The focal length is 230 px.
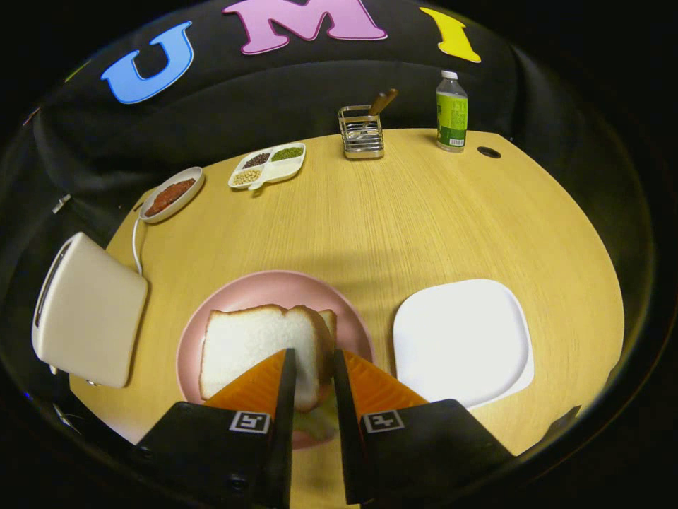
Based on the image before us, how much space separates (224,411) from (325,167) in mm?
432

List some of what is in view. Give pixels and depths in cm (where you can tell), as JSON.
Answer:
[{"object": "green-labelled bottle", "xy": [452, 114], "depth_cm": 31.6}, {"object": "white square tray", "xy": [460, 339], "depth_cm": 18.5}, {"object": "cream toaster", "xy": [89, 314]}, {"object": "wire utensil holder", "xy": [361, 134]}, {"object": "pink plate", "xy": [269, 287], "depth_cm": 24.4}, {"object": "wooden table", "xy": [410, 219], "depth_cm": 29.3}]

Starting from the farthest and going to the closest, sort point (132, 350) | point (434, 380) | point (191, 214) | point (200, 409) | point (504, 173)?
point (191, 214), point (504, 173), point (132, 350), point (434, 380), point (200, 409)

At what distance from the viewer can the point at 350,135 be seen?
383 mm

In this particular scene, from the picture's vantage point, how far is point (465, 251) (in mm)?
247

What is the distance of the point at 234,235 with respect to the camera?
33.0cm

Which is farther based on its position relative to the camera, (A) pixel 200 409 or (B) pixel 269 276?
(B) pixel 269 276

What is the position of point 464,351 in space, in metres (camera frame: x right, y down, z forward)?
(0.121, 0.102, 0.177)

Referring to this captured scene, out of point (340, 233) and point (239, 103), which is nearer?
point (340, 233)

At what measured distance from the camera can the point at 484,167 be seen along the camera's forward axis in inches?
13.99

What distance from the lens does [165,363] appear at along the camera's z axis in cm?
20.2

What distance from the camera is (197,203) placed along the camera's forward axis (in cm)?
42.0

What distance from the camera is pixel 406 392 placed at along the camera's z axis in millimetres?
91

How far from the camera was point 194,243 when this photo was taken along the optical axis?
33.7cm

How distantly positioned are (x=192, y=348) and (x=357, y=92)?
0.669 meters

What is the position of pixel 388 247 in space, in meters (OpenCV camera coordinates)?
(0.058, -0.009, 0.270)

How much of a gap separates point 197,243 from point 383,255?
0.297 metres

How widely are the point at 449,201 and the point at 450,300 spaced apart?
0.578ft
